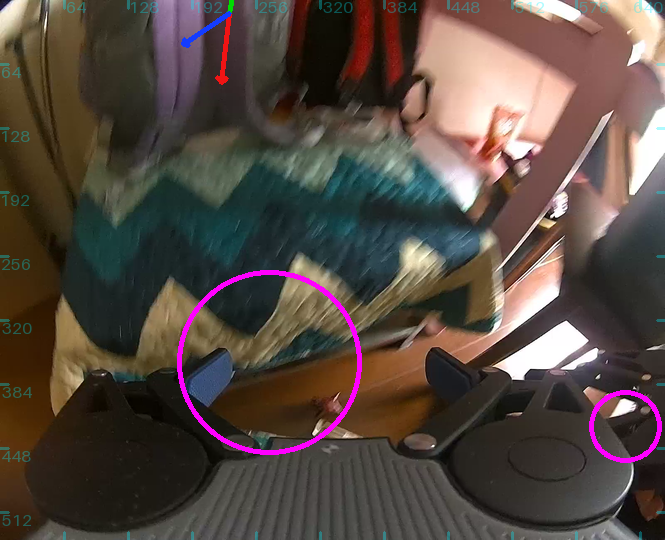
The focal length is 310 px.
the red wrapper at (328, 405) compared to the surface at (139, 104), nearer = the surface at (139, 104)
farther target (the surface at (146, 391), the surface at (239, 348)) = the surface at (239, 348)
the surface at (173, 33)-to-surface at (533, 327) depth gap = 0.20 m
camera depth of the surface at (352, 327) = 0.44 m
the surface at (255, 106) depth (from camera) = 0.38 m
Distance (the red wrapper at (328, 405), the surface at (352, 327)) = 0.26 m
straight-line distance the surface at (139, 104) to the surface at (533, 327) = 0.69 m
